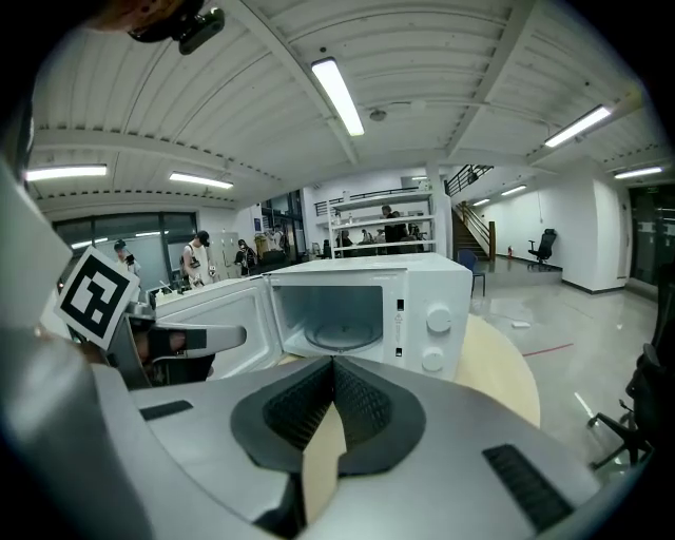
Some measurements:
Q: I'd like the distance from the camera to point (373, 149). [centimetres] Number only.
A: 252
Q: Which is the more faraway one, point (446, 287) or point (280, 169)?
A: point (280, 169)
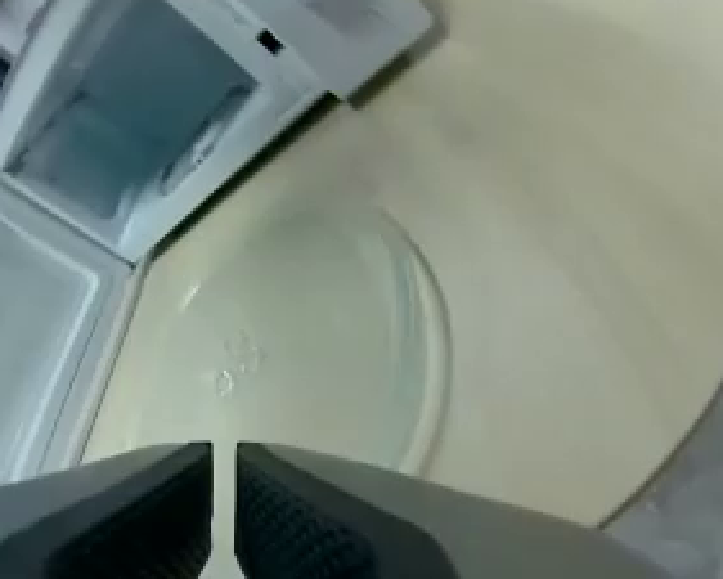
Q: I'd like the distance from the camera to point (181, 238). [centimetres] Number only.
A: 43
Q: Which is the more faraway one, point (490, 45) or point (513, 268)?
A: point (490, 45)
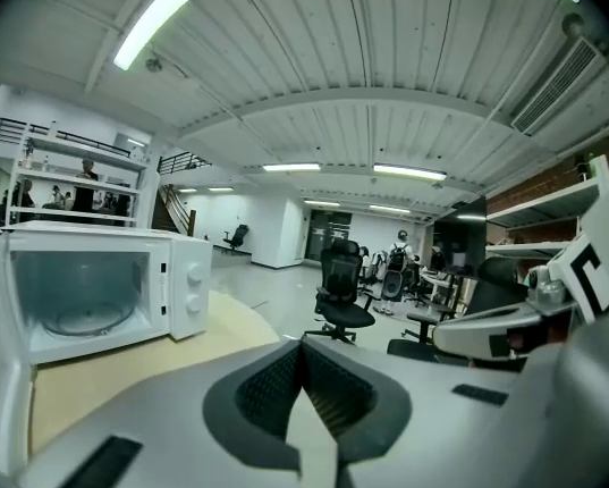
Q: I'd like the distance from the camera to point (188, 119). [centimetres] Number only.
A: 231
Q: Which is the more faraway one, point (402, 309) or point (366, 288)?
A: point (366, 288)
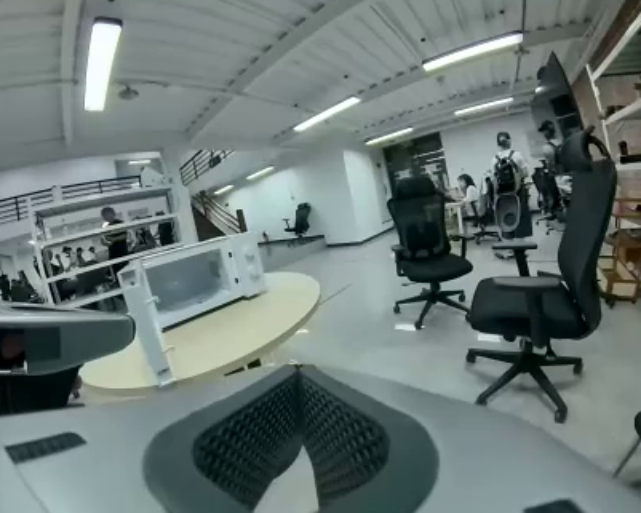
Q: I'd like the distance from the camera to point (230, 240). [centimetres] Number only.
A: 88
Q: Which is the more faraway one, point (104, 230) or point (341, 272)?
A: point (341, 272)
